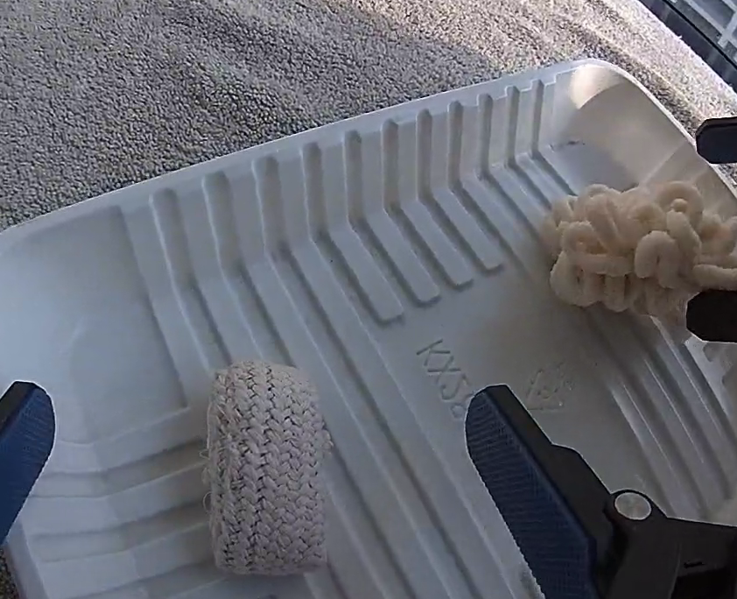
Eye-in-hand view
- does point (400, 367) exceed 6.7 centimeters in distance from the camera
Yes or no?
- Yes
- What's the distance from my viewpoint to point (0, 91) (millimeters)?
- Roughly 178 millimeters.
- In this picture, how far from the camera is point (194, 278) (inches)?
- Roughly 6.2 inches.
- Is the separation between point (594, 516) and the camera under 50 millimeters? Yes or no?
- No
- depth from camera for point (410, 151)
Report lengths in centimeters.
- Looks like 17.8 centimeters.
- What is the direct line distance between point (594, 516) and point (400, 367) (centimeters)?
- The distance is about 9.1 centimeters.
